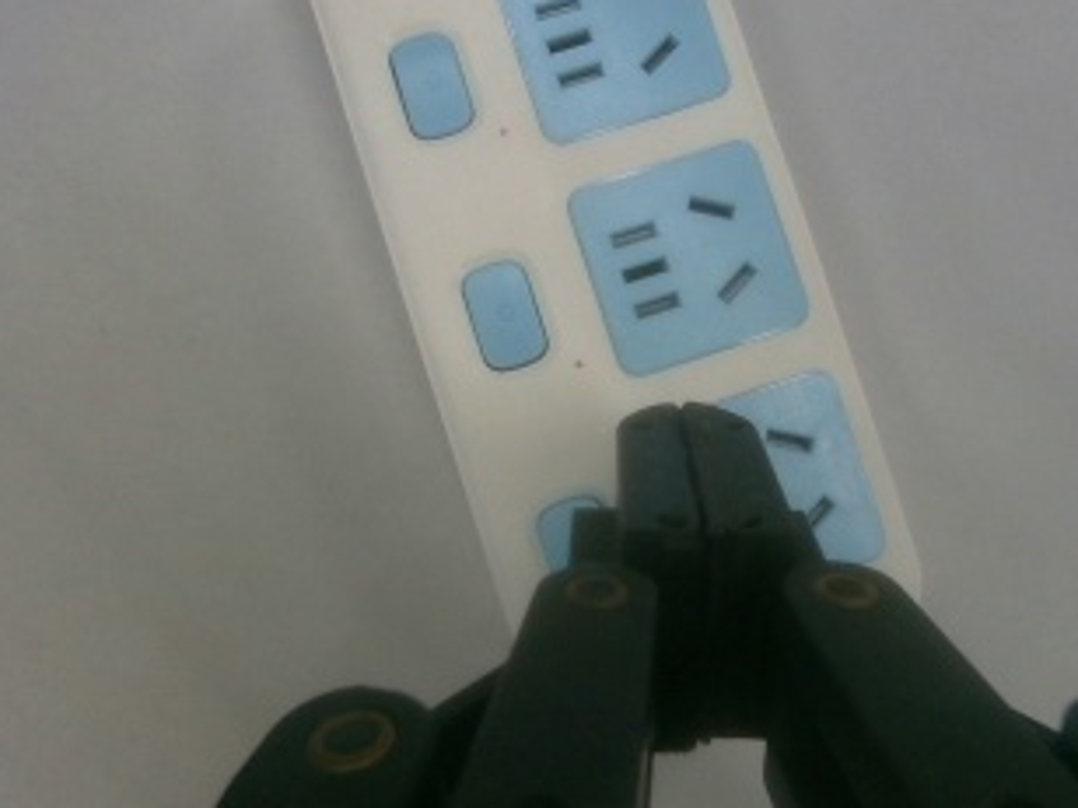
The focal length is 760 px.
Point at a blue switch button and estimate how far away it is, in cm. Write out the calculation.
Location: (425, 57)
Edges: (400, 95), (464, 77)
Apparent span = sqrt((464 - 400)^2 + (95 - 77)^2) = 66 px
Physical span: about 1.1 cm
Depth = focal length * physical span / apparent span = 760 * 1.1 / 66 = 12.7 cm
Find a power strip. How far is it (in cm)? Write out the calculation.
Location: (610, 271)
Edges: (426, 356), (806, 234)
Apparent span = sqrt((806 - 426)^2 + (356 - 234)^2) = 399 px
Physical span: about 6.9 cm
Depth = focal length * physical span / apparent span = 760 * 6.9 / 399 = 13.1 cm
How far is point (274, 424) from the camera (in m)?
0.16
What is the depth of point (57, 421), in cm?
15.5
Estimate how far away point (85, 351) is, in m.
0.15
